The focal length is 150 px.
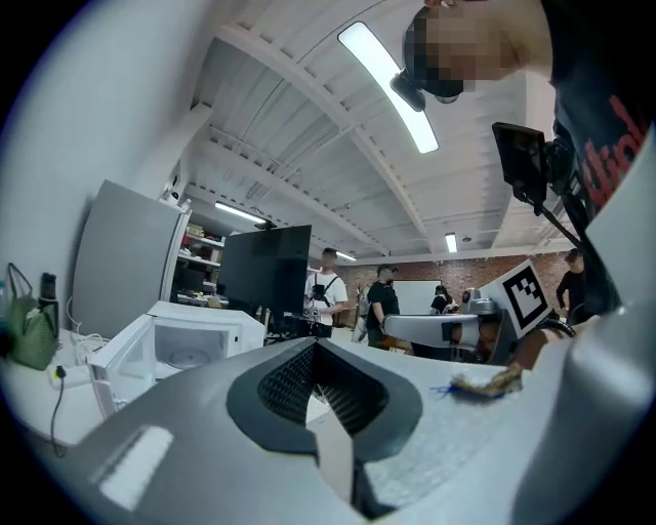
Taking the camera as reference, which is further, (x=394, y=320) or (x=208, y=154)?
(x=208, y=154)

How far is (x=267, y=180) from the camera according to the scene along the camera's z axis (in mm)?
2156

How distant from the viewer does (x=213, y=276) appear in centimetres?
273.5

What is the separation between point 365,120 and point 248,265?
173.6 centimetres

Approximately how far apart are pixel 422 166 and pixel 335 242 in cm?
338.2

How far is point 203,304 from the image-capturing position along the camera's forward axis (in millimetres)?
2021

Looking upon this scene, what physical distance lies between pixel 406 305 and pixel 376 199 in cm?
240.3

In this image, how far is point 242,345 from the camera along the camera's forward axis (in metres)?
0.52

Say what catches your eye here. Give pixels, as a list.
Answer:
- open microwave (185, 345)

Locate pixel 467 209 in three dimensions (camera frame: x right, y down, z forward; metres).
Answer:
(2.553, -0.935, 2.228)

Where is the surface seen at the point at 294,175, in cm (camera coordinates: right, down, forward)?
(-55.8, -134.2, 225.3)

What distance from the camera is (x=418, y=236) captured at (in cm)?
367.4

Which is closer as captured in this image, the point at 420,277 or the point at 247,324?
the point at 247,324

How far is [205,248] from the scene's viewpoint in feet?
9.68

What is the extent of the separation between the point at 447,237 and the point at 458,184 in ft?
3.66

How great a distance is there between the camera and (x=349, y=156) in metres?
1.77

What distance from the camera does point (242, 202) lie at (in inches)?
123.45

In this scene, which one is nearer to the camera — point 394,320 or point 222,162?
point 394,320
